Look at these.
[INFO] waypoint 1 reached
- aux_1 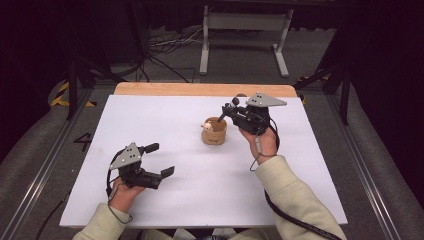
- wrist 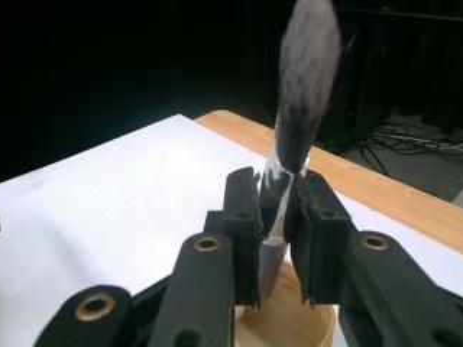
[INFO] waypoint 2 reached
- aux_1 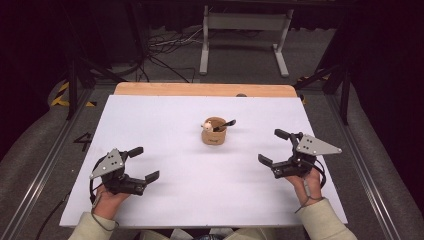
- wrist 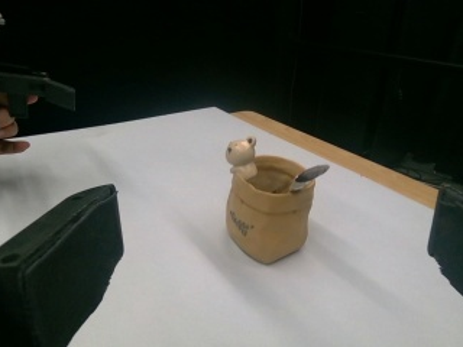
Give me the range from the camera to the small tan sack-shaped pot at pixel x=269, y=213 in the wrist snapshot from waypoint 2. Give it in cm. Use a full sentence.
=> The small tan sack-shaped pot at pixel x=269, y=213 in the wrist snapshot from waypoint 2 is at a depth of 26 centimeters.
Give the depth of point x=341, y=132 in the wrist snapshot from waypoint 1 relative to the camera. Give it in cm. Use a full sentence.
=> Point x=341, y=132 in the wrist snapshot from waypoint 1 sits 155 centimeters from the camera.
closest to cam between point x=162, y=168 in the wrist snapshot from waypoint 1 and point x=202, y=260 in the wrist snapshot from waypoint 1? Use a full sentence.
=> Out of point x=162, y=168 in the wrist snapshot from waypoint 1 and point x=202, y=260 in the wrist snapshot from waypoint 1, closest to the camera is point x=202, y=260 in the wrist snapshot from waypoint 1.
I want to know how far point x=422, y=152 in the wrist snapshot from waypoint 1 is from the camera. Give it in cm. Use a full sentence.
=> The picture puts point x=422, y=152 in the wrist snapshot from waypoint 1 at a depth of 164 centimeters.
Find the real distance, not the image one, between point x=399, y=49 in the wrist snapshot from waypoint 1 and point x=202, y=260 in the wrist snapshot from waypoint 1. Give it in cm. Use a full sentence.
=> Going straight from point x=399, y=49 in the wrist snapshot from waypoint 1 to point x=202, y=260 in the wrist snapshot from waypoint 1 covers 188 centimeters.
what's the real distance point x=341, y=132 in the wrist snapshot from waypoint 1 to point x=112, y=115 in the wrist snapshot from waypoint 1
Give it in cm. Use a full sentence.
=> Measured point to point, point x=341, y=132 in the wrist snapshot from waypoint 1 and point x=112, y=115 in the wrist snapshot from waypoint 1 are 110 centimeters apart.
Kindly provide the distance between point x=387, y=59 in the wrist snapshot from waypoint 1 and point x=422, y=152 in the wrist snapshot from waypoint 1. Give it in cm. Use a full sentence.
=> The real-world distance between point x=387, y=59 in the wrist snapshot from waypoint 1 and point x=422, y=152 in the wrist snapshot from waypoint 1 is approximately 54 centimeters.
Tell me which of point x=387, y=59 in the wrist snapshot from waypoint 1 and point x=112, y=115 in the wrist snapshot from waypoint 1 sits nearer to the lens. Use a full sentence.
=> Of point x=387, y=59 in the wrist snapshot from waypoint 1 and point x=112, y=115 in the wrist snapshot from waypoint 1, the lower depth value goes to point x=112, y=115 in the wrist snapshot from waypoint 1.
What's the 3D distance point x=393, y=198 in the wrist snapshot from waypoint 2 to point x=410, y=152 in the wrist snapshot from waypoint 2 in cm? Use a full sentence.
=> The actual distance between point x=393, y=198 in the wrist snapshot from waypoint 2 and point x=410, y=152 in the wrist snapshot from waypoint 2 is close to 187 centimeters.
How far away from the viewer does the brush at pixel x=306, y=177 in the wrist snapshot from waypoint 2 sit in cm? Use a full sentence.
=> The brush at pixel x=306, y=177 in the wrist snapshot from waypoint 2 has a depth from the camera of 23 centimeters.
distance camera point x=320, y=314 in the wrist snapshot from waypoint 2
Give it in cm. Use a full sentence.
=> The camera's distance to point x=320, y=314 in the wrist snapshot from waypoint 2 comes out to 25 centimeters.
